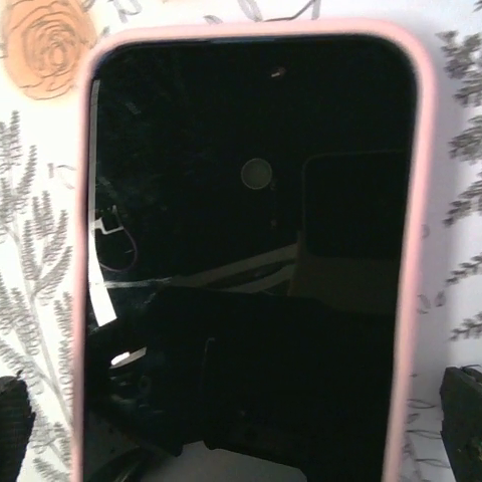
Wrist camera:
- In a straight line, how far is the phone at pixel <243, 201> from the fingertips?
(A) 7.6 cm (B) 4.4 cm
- B
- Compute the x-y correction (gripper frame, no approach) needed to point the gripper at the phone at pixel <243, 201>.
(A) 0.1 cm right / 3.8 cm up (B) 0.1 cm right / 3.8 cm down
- A
